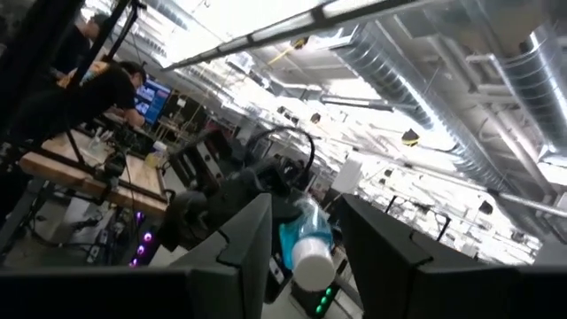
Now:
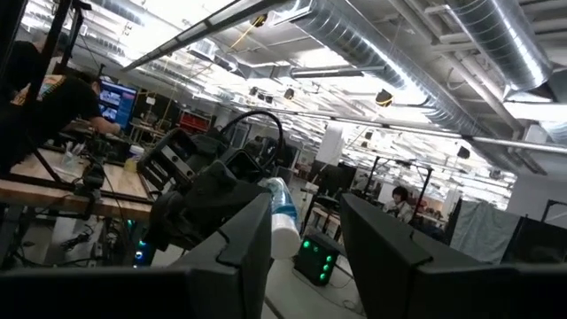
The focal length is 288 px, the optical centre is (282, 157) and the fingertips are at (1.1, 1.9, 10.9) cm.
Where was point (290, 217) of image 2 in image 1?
[325, 245]
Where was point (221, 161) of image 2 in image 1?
[252, 170]
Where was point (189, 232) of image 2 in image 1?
[203, 236]
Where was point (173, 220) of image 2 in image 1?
[189, 221]
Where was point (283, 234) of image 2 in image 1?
[317, 263]
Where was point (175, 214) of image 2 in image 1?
[193, 216]
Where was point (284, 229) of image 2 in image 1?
[319, 258]
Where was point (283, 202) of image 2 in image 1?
[315, 227]
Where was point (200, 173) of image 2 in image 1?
[229, 178]
